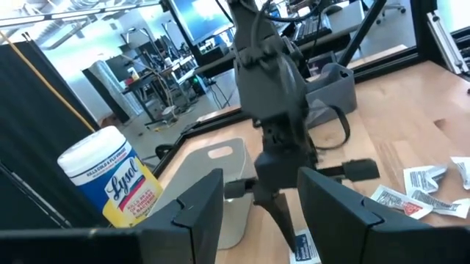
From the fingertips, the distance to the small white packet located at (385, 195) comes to 27 cm.
